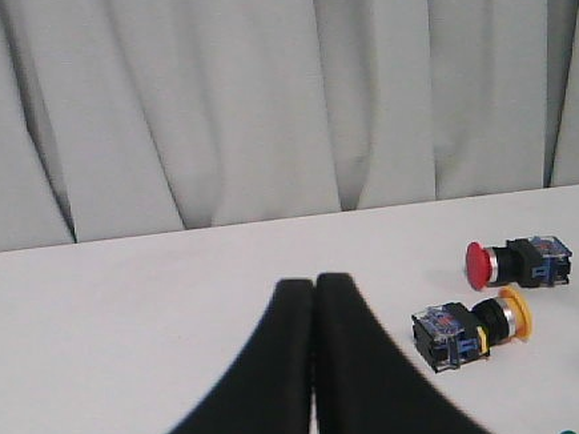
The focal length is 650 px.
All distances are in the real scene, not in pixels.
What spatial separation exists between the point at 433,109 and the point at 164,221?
0.939 feet

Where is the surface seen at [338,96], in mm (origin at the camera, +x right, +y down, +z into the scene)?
(47, -115, 613)

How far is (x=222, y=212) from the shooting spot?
2.171 ft

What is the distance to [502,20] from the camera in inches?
22.56

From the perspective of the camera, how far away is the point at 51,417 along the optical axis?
448mm

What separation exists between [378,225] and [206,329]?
204 millimetres

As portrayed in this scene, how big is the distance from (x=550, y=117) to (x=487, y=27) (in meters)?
0.125

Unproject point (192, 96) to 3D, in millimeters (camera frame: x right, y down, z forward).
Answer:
(-90, -112, 605)

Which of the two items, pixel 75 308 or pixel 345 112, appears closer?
pixel 75 308

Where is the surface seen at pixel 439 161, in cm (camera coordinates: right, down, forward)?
(15.1, -5.5, 64.7)

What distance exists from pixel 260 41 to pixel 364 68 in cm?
10.0

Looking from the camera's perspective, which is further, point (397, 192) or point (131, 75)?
point (397, 192)

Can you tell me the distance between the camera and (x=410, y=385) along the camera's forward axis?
3.23 inches

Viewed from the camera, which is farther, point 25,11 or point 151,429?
point 25,11

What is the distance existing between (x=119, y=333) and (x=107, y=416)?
0.092 metres

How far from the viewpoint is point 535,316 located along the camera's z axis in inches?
18.77

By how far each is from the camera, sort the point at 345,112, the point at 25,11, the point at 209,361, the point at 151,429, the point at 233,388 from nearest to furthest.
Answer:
the point at 233,388, the point at 151,429, the point at 209,361, the point at 25,11, the point at 345,112

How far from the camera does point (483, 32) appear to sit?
0.581 m

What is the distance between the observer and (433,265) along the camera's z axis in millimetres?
556

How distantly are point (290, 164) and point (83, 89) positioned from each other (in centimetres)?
20.1

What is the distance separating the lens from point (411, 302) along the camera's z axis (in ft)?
1.670

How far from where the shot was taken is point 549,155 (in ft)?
2.155

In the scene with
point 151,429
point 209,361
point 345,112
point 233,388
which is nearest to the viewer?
point 233,388
